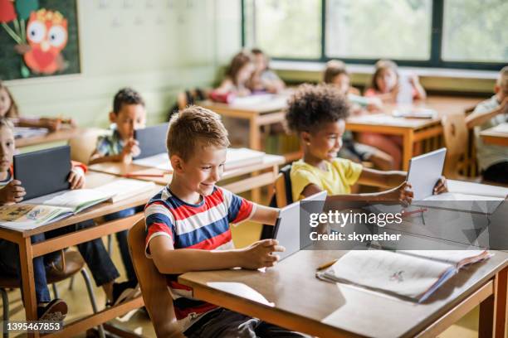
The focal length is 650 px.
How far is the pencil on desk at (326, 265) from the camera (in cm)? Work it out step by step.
Opposite edges: (316, 269), (337, 260)
Actual size ≈ 5.7 cm
Size in the image = √((337 - 316)² + (269 - 260)²) = 23 px
Distance = focal length × actual size / size in the image = 650 × 5.7 / 23 = 161.1 cm
